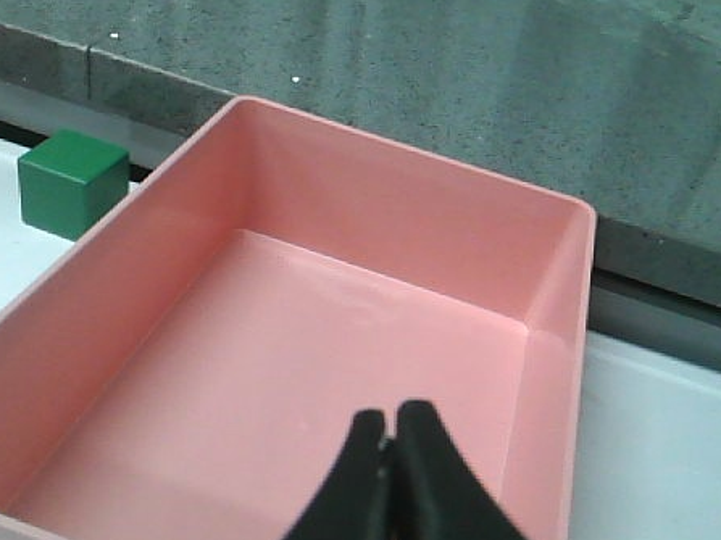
What depth does the camera see point x=281, y=292 at?
=> 51.7 centimetres
what is the distance from camera to point x=352, y=7 minus the distance to the pink bin located at x=555, y=366
=> 27.9 centimetres
So how far is the pink bin located at x=555, y=366 from point x=352, y=7?
=> 41.2 centimetres
